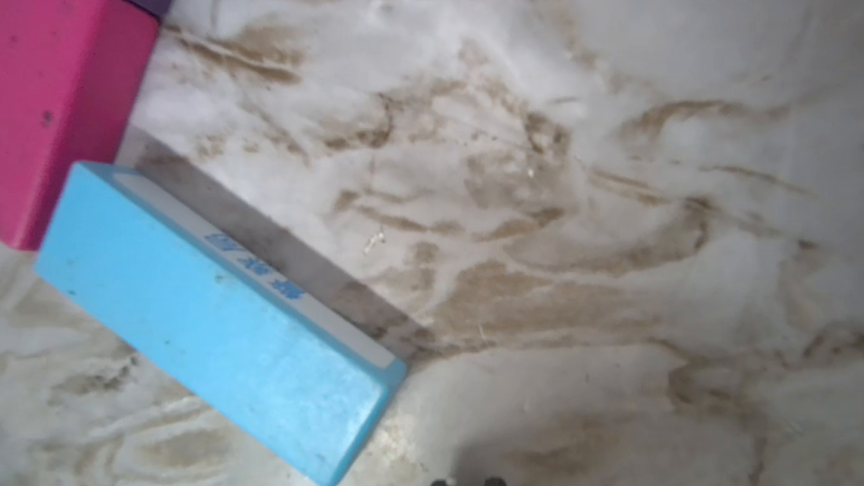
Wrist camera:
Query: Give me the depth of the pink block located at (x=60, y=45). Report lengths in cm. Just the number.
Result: 9
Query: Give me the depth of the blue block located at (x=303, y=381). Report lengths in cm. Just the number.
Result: 9
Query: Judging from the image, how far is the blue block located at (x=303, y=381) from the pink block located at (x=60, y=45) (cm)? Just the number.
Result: 9
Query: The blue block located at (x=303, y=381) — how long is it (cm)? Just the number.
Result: 9
